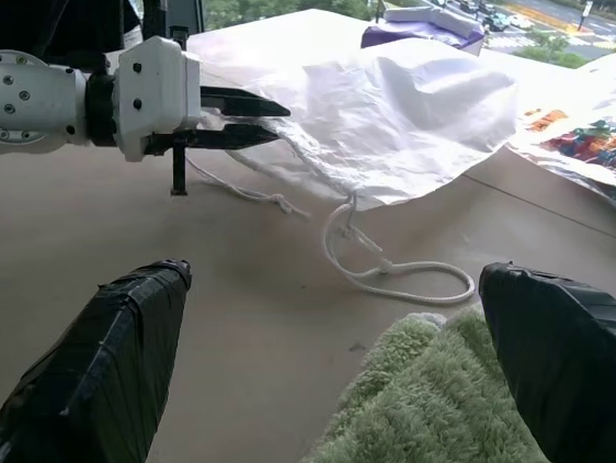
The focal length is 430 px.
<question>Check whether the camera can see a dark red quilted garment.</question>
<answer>no</answer>
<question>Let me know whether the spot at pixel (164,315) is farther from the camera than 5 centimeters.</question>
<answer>yes</answer>
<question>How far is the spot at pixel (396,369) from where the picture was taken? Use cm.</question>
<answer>19.4 centimeters</answer>
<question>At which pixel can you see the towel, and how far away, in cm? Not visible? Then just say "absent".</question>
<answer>(437,414), 14.4 centimeters</answer>
